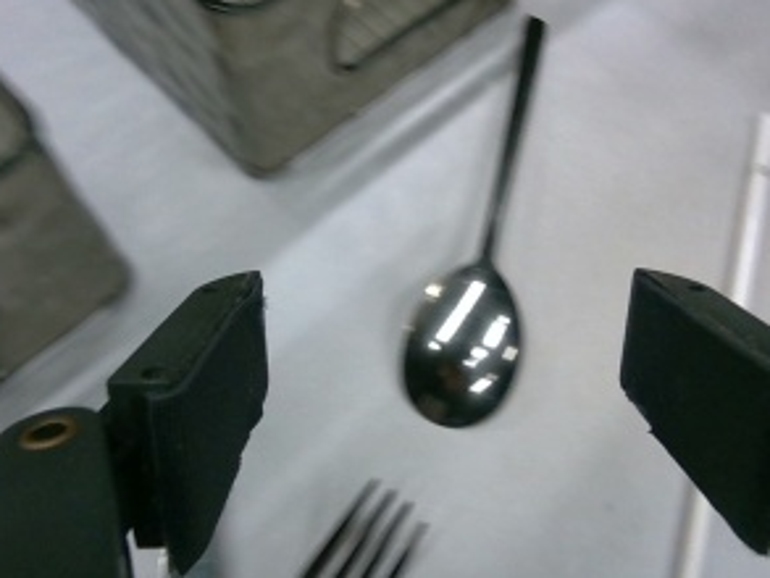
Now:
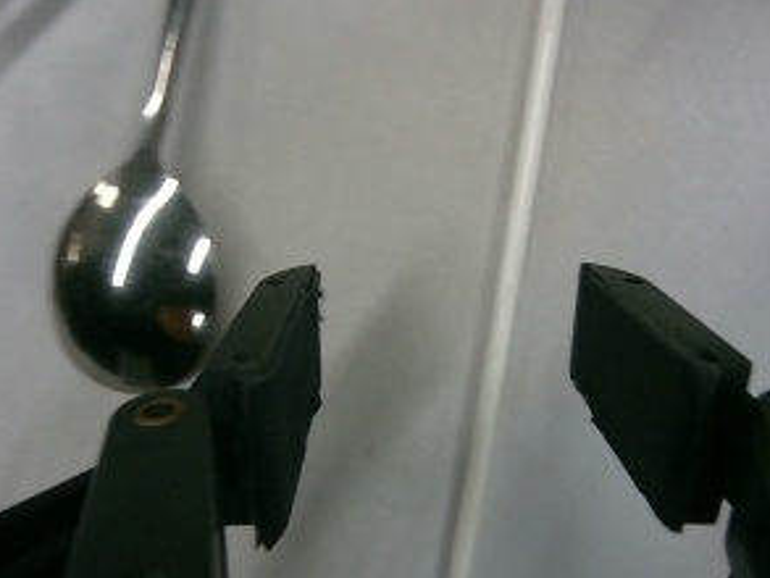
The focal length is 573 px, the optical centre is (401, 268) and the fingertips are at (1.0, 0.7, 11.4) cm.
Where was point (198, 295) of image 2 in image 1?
[488, 365]
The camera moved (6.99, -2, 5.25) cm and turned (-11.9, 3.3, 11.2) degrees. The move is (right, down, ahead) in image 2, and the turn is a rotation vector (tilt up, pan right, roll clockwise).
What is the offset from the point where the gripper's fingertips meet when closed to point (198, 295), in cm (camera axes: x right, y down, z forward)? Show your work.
Match in image 1: (488, 365)
Lens distortion: small
Without the rotation = (488, 365) rotated by (11.9, -3.3, -11.2) degrees = (459, 230)
Parallax in x = 459 - 198 = 261 px
Pixels from centre = 459 - 401 = 58 px
Depth = (focal length * move right - pixels from centre * move ahead) / parallax = (573 * 6.99 - 58 * 5.25) / 261 = (4005.27 - 304.5) / 261 = 3700.77 / 261 = 14.2 cm
Right of the camera = (x - centre x) * depth / focal length = (198 - 401) * 14.2 / 573 = -5.0 cm
Down from the camera = (y - centre y) * depth / focal length = (295 - 268) * 14.2 / 573 = 0.7 cm
From the fingertips = (right, down, depth) - fingertips = (-5.0, 0.7, 14.2) - (1.0, 0.7, 11.4) = (-6.0, 0.0, 2.8) cm
Between the fingers? no
